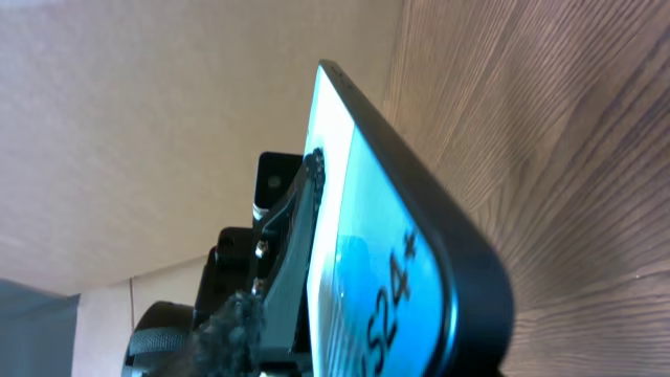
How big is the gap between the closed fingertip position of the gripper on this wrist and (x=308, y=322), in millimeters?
56

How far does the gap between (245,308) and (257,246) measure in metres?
0.094

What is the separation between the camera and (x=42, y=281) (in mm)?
705

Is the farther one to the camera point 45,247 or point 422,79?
point 45,247

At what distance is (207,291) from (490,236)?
35.4 cm

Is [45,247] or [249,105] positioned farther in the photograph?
[45,247]

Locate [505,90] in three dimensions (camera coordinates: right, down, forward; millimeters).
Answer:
(164, -91, 320)

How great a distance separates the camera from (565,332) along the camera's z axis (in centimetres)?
34.4

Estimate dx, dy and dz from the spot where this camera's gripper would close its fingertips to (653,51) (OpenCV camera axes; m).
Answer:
(0.193, -0.116, 0.108)

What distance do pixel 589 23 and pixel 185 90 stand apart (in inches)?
16.51

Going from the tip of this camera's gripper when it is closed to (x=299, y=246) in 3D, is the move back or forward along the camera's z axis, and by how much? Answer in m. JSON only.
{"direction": "forward", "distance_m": 0.038}

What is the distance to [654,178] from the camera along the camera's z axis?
223mm

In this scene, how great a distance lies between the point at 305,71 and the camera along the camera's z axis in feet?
1.564

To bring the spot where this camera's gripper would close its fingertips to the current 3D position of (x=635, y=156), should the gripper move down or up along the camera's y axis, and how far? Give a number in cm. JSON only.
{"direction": "up", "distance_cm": 5.6}

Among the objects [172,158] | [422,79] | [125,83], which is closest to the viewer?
[125,83]

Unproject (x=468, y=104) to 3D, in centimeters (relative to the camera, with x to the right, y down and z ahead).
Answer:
(15.2, -9.2, 37.7)

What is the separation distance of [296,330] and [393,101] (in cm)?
46.9

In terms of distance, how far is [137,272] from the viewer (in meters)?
0.815

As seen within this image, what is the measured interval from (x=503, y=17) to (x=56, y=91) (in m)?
0.471

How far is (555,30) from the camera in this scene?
0.255 metres

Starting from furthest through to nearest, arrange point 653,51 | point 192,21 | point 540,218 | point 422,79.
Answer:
point 422,79, point 192,21, point 540,218, point 653,51

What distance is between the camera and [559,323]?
0.348 meters

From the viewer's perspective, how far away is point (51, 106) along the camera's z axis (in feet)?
1.286

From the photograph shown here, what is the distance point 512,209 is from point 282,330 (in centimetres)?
31.2

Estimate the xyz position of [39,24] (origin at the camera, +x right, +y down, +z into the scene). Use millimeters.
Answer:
(-279, -155, 321)

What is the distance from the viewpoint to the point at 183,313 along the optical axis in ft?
0.733

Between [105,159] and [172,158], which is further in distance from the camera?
[172,158]
